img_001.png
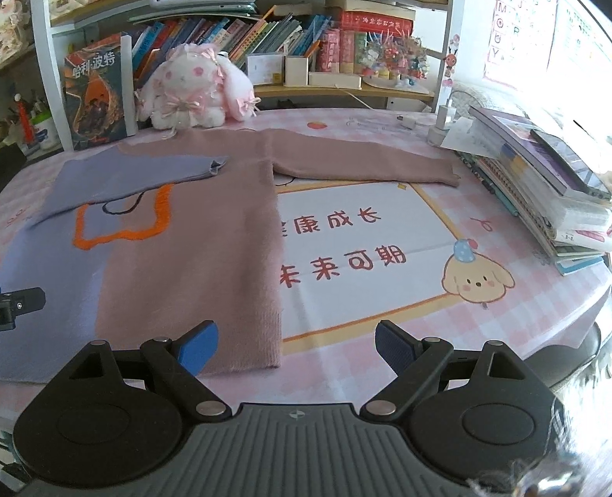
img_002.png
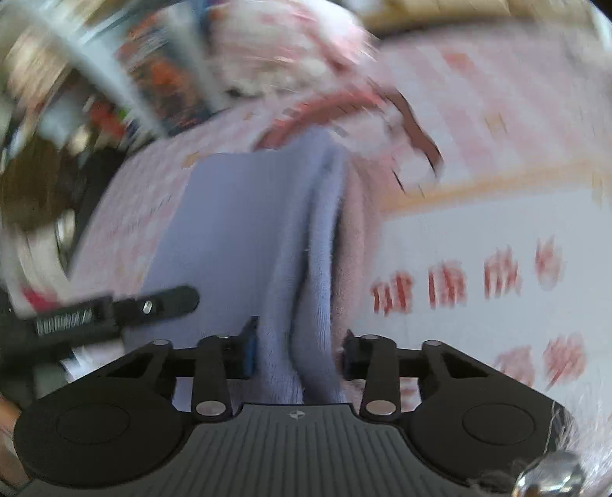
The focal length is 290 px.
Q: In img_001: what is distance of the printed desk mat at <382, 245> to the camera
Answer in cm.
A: 29.4 centimeters.
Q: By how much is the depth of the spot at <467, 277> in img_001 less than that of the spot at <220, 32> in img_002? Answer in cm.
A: 6.2 centimeters.
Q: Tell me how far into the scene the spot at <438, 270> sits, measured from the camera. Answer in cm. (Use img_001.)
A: 27.3 centimeters.
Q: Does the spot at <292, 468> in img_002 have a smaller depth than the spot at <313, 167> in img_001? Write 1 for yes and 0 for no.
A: 1
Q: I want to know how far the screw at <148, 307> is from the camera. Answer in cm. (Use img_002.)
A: 14.5 centimeters.
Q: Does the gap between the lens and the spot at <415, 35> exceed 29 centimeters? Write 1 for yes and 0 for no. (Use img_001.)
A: 1
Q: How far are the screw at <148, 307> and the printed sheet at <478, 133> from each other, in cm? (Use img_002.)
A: 28.6 centimeters.
